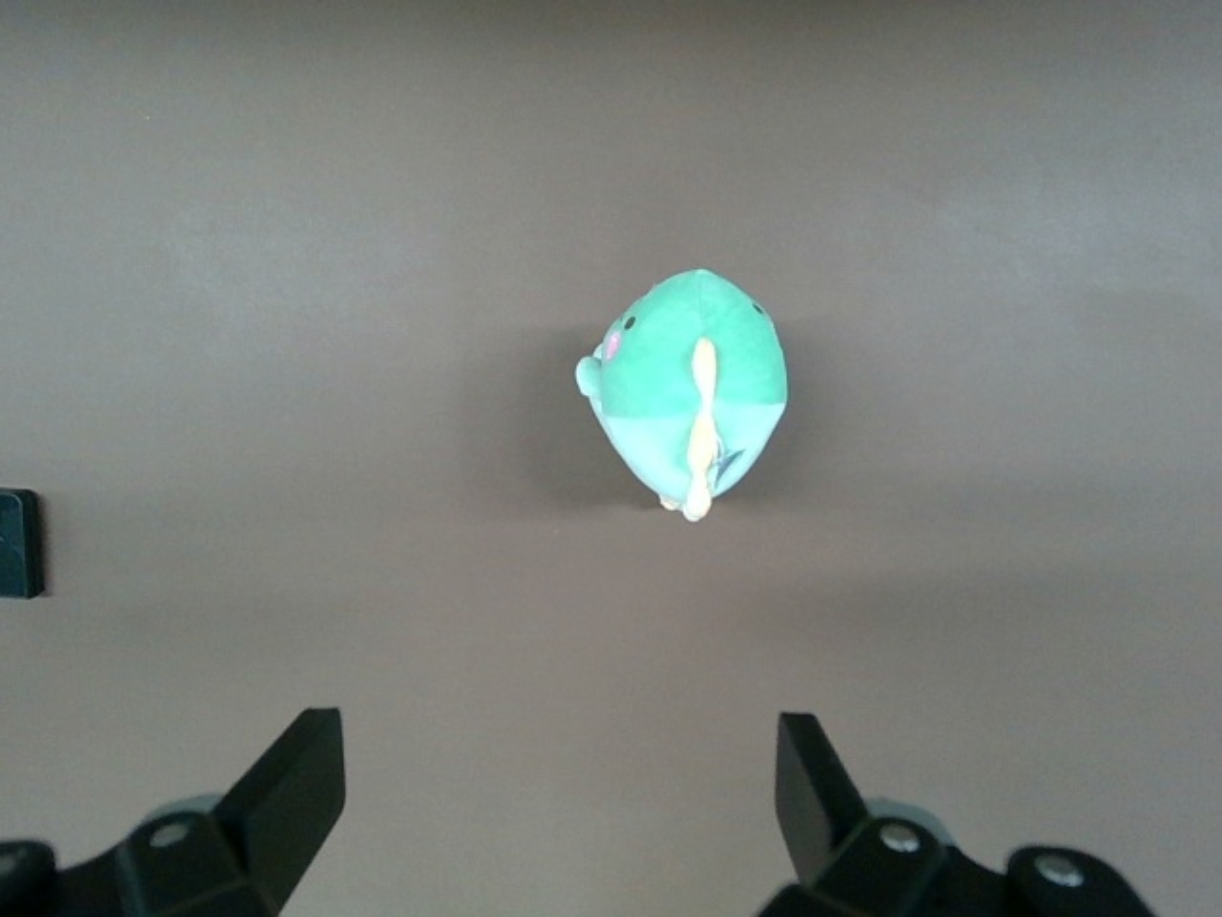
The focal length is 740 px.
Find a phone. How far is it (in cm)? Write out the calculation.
Pixel: (18, 543)
Edges: (22, 490), (22, 597)
Span in pixels = 597 − 490 = 107 px
True span ≈ 8.2 cm
Depth = focal length × true span / span in pixels = 740 × 8.2 / 107 = 56.7 cm
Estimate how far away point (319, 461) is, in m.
0.56
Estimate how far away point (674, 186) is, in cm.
53.1
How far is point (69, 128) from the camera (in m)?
0.53
